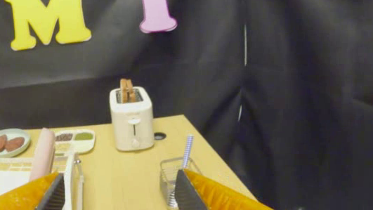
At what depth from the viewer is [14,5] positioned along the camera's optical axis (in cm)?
62.5

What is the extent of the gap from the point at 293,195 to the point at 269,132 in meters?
0.356

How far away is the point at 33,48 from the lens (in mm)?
732

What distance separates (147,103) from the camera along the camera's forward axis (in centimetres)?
65.1

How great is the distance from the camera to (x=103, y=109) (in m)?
0.936

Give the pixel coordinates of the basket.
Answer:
[169, 179]

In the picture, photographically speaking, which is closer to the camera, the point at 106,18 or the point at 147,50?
the point at 106,18

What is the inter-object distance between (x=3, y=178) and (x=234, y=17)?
1178 millimetres

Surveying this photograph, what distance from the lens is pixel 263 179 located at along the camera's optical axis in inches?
40.52

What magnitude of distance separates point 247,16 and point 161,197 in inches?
37.57

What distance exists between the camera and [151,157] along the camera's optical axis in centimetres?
64.5

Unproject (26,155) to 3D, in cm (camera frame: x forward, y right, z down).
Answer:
(57.4, -48.9, 19.9)

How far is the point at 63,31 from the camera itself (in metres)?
0.764

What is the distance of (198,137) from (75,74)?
566 millimetres

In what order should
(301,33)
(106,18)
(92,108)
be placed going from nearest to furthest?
(301,33) < (106,18) < (92,108)

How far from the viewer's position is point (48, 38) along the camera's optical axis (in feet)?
2.447

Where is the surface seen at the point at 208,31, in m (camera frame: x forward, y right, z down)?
(1.022, 0.118, -0.387)

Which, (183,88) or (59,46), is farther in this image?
(183,88)
